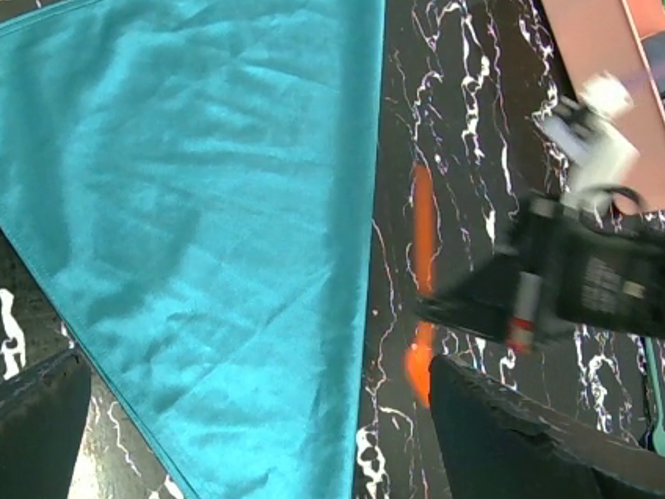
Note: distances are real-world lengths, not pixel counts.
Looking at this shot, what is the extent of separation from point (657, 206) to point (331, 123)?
0.391 meters

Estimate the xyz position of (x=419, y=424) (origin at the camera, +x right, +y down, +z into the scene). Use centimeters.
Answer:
(7.0, 14.3, 49.9)

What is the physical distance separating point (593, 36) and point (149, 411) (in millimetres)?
584

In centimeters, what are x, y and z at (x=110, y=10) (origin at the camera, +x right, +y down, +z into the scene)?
(-14.8, -15.9, 40.3)

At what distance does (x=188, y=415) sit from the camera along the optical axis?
1.257 ft

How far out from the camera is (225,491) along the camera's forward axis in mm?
388

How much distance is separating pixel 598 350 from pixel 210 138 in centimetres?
46.7

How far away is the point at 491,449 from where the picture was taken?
112 millimetres

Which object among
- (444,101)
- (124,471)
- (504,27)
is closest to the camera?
(124,471)

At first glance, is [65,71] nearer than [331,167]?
Yes

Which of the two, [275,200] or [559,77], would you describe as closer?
[275,200]

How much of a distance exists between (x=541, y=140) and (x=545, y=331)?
336 millimetres

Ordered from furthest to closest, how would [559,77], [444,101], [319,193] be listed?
[559,77] → [444,101] → [319,193]

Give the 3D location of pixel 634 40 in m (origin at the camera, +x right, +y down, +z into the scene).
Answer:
(0.294, -0.204, 0.641)

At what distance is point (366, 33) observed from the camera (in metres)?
0.535

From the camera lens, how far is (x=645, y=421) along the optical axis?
2.266 feet

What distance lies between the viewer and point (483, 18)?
64.4 cm

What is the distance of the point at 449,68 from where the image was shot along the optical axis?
0.598 m

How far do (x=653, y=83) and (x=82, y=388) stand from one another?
0.659 m

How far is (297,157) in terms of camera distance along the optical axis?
1.549ft

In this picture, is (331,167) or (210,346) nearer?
(210,346)

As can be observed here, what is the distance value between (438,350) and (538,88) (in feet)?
1.061

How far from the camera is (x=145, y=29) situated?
0.415 m
